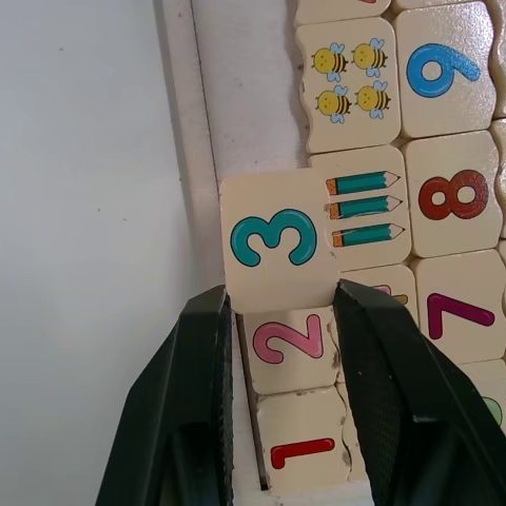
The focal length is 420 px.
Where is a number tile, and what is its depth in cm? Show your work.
Location: (448, 95)
Edge pixels: (400, 74), (487, 66)
Size in pixels = sqrt((487 - 400)**2 + (74 - 66)**2) = 87 px
Physical size ~ 2.6 cm
Depth = focal length * physical size / size in pixels = 420 * 2.6 / 87 = 12.6 cm
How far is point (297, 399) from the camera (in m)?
0.129
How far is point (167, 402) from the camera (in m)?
0.062
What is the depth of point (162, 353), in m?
0.072
